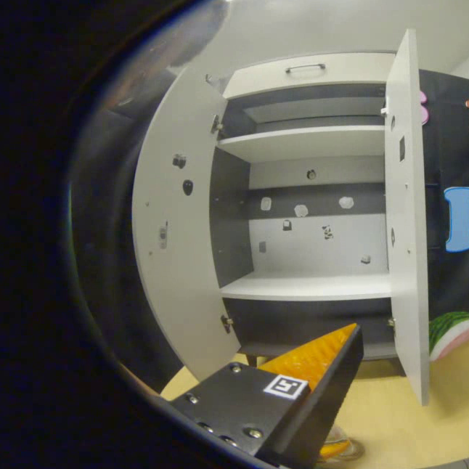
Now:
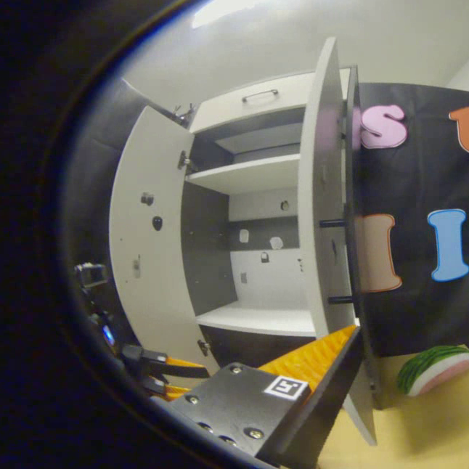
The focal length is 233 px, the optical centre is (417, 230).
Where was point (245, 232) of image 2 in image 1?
[267, 200]
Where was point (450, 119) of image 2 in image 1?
[466, 107]
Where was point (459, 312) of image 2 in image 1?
[466, 279]
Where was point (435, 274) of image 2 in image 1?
[447, 245]
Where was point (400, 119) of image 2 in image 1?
[422, 102]
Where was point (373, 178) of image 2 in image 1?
hidden
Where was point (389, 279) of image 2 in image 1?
hidden
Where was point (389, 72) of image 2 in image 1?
hidden
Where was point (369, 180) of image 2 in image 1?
hidden
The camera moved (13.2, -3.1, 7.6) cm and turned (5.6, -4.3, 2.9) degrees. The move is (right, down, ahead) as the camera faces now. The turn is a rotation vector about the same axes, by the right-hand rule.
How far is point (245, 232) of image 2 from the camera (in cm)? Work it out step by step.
Same point in image 1: (267, 200)
Lens distortion: too large to triangulate
Depth ≈ 67.1 cm
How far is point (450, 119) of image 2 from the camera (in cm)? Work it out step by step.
Same point in image 1: (466, 107)
Lens distortion: too large to triangulate
Depth ≈ 93.2 cm
